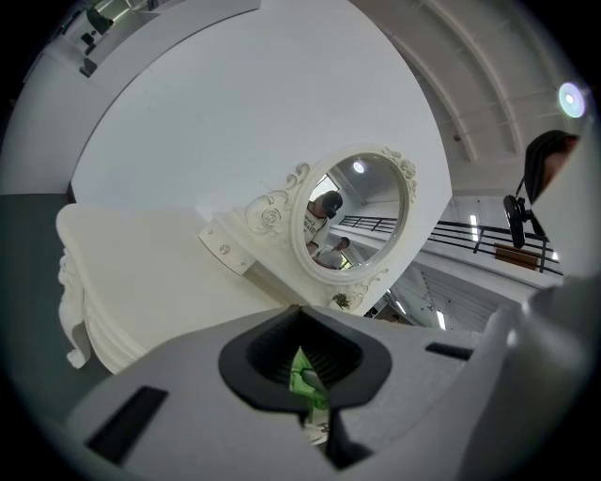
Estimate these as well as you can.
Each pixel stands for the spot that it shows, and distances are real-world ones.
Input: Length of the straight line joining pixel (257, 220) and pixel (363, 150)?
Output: 49.9 cm
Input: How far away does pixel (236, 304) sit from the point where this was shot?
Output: 28.2 cm
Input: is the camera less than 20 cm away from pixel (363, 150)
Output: no
